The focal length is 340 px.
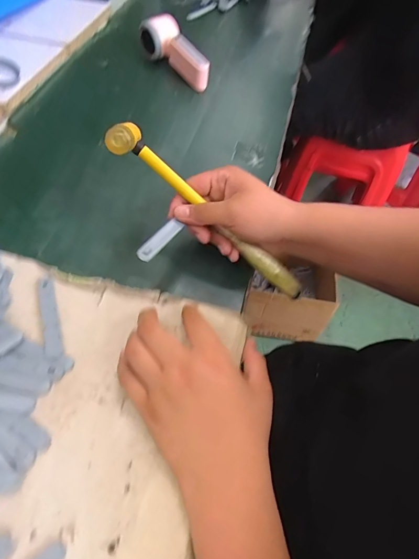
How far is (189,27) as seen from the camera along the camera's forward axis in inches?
27.46

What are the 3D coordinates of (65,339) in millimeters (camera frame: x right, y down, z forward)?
(-142, 59, 340)

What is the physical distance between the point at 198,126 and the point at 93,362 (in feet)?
1.285

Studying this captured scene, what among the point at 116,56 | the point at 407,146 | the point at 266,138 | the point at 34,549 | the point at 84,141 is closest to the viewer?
the point at 34,549

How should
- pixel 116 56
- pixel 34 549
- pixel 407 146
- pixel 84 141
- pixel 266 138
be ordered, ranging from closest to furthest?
pixel 34 549 < pixel 84 141 < pixel 266 138 < pixel 116 56 < pixel 407 146

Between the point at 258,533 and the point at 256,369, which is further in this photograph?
the point at 256,369

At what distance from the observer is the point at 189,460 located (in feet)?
0.853

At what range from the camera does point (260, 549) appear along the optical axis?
0.250 metres

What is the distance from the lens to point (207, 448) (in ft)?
0.850

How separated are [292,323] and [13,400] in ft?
2.907

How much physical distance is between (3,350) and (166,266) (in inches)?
7.12

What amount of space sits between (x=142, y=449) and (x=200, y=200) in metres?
0.244

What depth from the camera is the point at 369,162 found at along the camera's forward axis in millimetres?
952

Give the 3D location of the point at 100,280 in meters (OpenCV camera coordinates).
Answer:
(-0.117, 0.001, 0.369)

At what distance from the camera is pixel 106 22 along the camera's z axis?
692 mm

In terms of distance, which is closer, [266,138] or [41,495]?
[41,495]

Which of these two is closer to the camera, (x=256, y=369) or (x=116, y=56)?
(x=256, y=369)

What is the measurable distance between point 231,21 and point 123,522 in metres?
0.894

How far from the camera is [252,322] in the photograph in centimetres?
108.9

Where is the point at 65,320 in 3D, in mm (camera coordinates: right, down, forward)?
(-147, 41, 351)

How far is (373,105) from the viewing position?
2.601 ft

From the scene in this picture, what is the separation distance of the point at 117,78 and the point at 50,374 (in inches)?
20.73

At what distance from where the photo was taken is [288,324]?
1.071 meters
